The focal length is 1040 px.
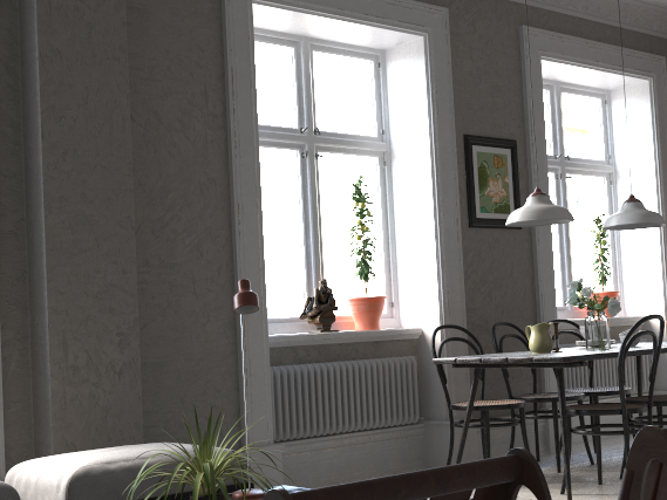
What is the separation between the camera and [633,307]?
839cm

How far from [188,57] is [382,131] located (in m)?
1.79

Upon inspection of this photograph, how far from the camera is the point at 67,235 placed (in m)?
4.77

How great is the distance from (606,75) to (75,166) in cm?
472

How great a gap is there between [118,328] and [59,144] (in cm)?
90

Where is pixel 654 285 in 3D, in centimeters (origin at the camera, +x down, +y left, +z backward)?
(28, -253, -825)

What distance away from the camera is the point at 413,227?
22.2 feet

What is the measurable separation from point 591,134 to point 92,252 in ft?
35.4

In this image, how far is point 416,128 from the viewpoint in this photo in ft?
22.1

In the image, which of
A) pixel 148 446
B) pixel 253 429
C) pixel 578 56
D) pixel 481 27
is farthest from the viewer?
pixel 578 56

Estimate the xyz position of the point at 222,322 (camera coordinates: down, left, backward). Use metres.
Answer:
(0.39, 0.59, -5.51)

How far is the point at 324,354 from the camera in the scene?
20.4 ft

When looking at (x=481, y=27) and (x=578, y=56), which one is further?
(x=578, y=56)

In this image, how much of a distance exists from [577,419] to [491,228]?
1731mm

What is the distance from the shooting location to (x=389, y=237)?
6.87 m

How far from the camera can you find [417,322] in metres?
6.71

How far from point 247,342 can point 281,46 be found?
1986 mm

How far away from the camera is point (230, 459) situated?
11.2 ft

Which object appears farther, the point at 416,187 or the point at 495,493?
the point at 416,187

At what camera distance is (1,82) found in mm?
4843

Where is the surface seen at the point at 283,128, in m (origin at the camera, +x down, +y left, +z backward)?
(-0.75, 0.31, -6.40)

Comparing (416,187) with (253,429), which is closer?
(253,429)

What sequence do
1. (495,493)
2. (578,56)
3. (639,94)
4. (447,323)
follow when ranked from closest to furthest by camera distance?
(495,493) < (447,323) < (578,56) < (639,94)
